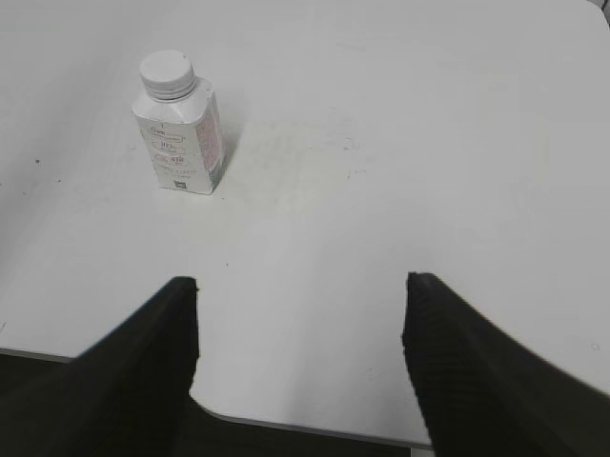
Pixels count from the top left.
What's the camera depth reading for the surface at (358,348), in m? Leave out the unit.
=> 0.349
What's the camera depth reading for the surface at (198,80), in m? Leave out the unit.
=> 0.377
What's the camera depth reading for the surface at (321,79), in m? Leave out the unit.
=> 0.537
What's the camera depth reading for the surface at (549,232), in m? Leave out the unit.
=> 0.411
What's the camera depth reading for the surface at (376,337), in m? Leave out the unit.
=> 0.354
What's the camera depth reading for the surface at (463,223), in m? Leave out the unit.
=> 0.416
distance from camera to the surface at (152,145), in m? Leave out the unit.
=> 0.392
